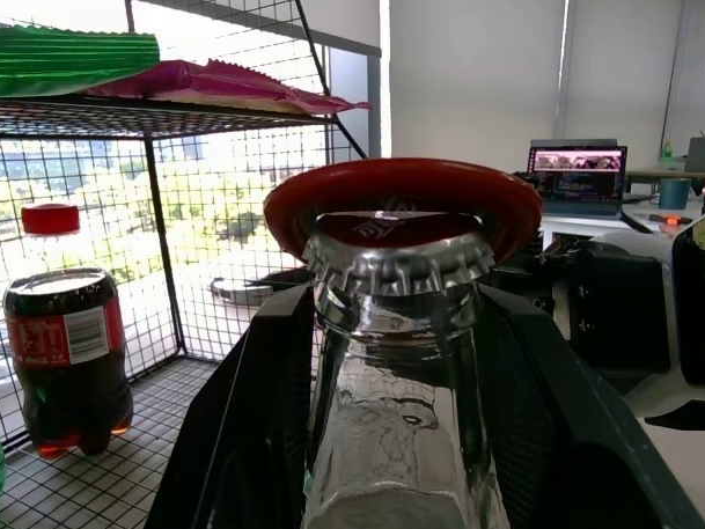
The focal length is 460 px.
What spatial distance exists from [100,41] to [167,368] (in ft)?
1.045

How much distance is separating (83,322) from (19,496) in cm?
10.3

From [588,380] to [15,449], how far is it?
0.354 m

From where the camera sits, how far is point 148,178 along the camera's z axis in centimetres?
39.9

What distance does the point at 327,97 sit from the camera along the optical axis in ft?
0.844

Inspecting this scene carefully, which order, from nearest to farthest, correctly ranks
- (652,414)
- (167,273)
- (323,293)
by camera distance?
(323,293), (652,414), (167,273)

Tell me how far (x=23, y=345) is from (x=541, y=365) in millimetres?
287

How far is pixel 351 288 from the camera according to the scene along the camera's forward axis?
7.7 centimetres

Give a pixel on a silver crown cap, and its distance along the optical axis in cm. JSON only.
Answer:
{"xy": [399, 266], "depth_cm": 7.1}

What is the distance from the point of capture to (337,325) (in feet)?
0.271

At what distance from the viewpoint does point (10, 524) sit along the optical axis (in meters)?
0.231

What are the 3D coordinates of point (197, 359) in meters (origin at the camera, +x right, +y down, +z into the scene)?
(-0.140, 0.086, 0.410)

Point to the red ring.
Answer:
(404,185)

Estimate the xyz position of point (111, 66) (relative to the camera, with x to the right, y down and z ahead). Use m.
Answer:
(-0.072, -0.059, 0.134)

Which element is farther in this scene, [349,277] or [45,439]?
[45,439]

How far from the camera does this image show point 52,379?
0.260 meters

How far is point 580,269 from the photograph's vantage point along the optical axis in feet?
0.479

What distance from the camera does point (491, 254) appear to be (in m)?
0.080
